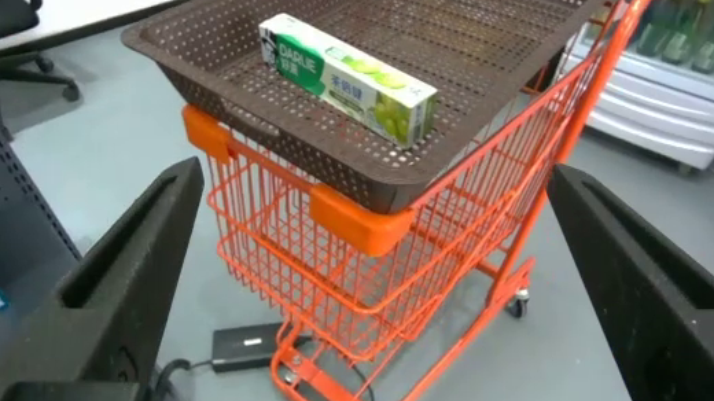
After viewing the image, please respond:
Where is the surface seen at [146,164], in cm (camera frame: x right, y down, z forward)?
(-85.2, -14.8, 178.5)

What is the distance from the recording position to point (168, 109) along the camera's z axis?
2033mm

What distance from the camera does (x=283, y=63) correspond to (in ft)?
1.636

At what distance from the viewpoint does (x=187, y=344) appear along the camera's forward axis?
3.920 feet

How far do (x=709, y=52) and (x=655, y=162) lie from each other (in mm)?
415

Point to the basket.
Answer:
[253,120]

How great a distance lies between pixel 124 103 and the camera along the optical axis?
203.8 centimetres

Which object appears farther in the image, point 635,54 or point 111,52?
point 111,52

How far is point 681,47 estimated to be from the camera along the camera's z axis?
4.938 ft

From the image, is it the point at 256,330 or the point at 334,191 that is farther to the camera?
the point at 256,330

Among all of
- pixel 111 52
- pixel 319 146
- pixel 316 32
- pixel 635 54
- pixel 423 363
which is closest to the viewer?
pixel 319 146

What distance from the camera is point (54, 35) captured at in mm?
2389

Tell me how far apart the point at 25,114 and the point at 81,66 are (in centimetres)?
40.3

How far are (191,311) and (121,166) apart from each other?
82.6 cm

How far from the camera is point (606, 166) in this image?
1.675m

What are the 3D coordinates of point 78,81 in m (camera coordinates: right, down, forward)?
(-1.355, -0.579, 2.124)

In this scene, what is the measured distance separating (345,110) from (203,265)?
105.8 centimetres

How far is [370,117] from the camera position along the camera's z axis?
43.9 centimetres
